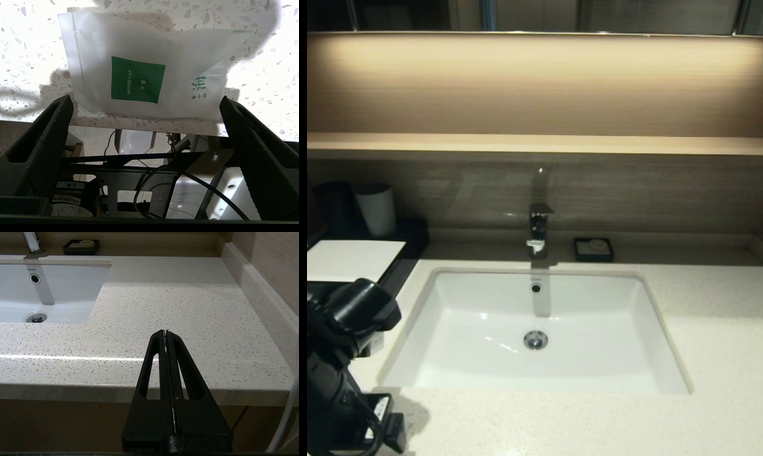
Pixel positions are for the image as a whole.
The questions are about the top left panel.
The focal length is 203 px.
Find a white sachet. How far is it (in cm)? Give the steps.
Position in the image: (146, 67)
Edges: (67, 59), (226, 78)
Size in pixels = √((226 − 67)² + (78 − 59)²) = 160 px
True size ≈ 9.9 cm
Depth = focal length × true size ÷ size in pixels = 203 × 9.9 ÷ 160 = 12.6 cm
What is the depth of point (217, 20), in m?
0.111
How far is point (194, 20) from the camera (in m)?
0.111
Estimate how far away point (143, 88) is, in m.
0.128
